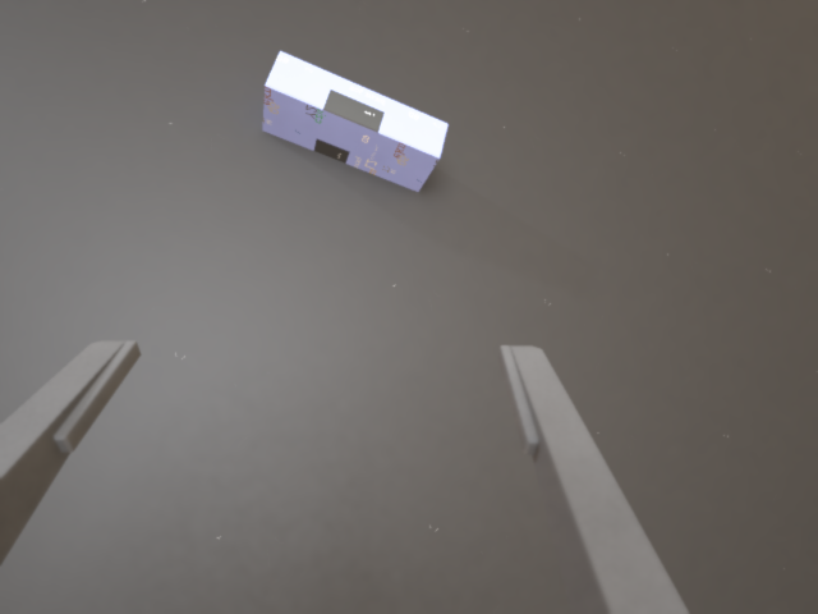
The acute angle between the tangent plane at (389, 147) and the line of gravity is 0 degrees.
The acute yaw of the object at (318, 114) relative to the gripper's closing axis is 13 degrees.
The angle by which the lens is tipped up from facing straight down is 25 degrees.
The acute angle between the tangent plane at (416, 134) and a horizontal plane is 0 degrees.
